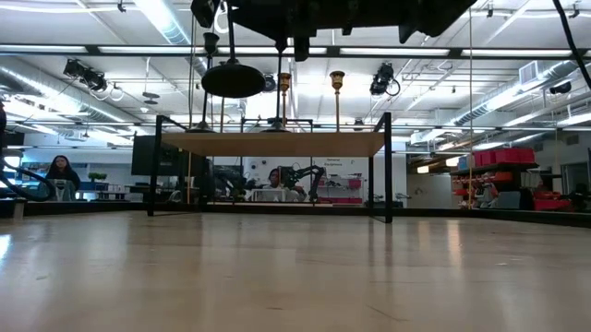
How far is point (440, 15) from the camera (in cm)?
34.1
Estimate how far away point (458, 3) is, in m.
0.324
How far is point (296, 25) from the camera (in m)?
0.376
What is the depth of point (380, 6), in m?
0.327
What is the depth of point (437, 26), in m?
0.360
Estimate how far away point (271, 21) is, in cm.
36.7
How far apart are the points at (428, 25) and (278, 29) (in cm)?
18.1
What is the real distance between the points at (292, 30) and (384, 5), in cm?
11.3
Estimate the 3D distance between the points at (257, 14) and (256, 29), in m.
0.018
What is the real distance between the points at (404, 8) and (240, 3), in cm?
17.9
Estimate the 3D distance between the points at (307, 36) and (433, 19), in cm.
15.4
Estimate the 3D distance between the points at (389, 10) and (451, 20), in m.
0.081
